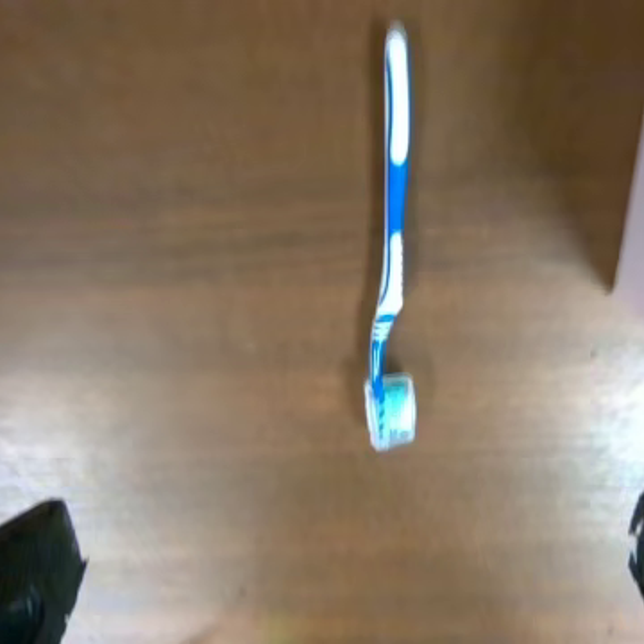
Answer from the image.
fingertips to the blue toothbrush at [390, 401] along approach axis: 17.1 cm
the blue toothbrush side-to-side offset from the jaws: Right: 1.4 cm
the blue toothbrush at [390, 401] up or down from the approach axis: Down
